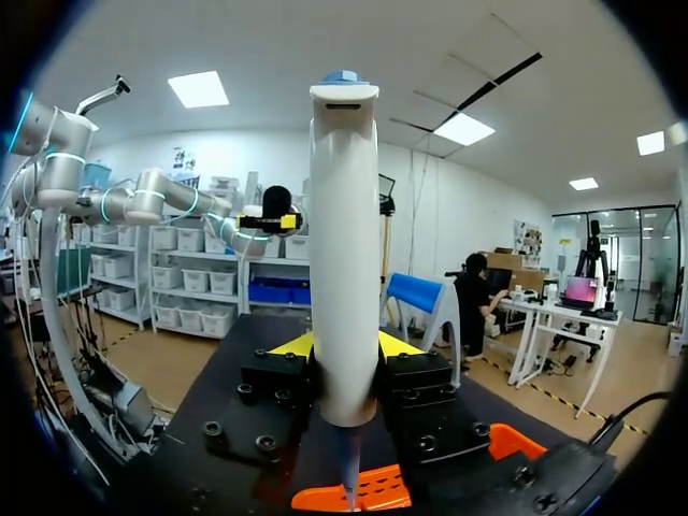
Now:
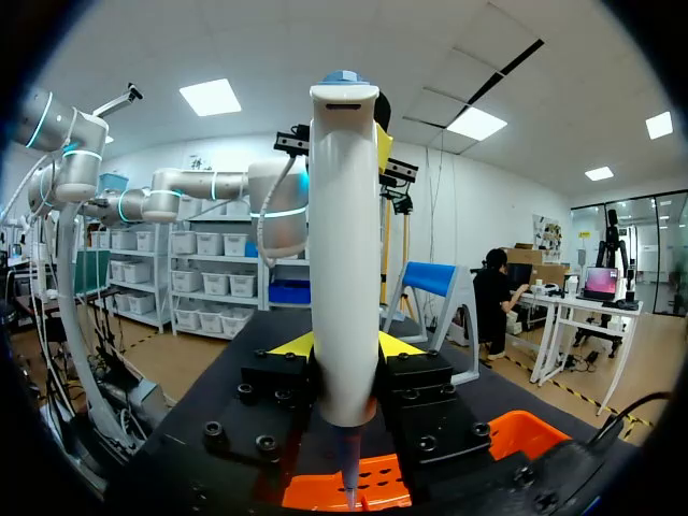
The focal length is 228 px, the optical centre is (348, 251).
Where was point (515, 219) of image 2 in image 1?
[496, 225]
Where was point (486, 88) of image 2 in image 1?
[477, 96]
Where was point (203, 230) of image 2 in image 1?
[184, 226]
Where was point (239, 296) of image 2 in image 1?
[219, 293]
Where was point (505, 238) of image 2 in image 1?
[486, 242]
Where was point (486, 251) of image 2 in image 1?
[466, 254]
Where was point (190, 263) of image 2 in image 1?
[170, 259]
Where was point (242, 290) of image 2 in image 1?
[222, 288]
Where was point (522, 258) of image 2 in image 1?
[502, 263]
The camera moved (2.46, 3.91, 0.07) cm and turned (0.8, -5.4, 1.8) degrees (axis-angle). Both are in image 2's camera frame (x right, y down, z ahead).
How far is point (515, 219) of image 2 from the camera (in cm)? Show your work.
Same point in image 1: (496, 225)
Lens distortion: too large to triangulate
Depth ≈ 317.1 cm
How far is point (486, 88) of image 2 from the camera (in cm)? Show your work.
Same point in image 1: (477, 96)
Lens distortion: too large to triangulate
Depth ≈ 141.8 cm
